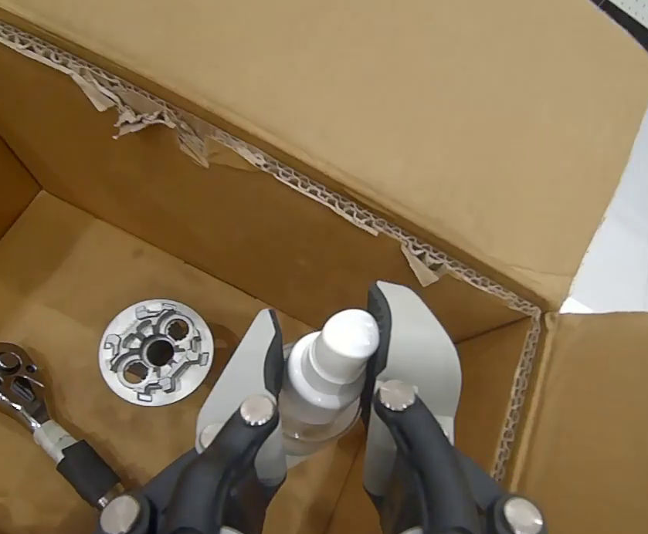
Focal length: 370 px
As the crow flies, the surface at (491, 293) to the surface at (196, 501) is 11.8 cm.
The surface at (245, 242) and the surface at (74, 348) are 14.2 cm apart.
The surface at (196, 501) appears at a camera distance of 6.2 cm.
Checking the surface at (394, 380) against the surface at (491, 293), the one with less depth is the surface at (394, 380).
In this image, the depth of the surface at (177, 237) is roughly 23.6 cm.
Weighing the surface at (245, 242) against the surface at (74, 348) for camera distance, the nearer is the surface at (245, 242).
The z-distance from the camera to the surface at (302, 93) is 13.7 cm.
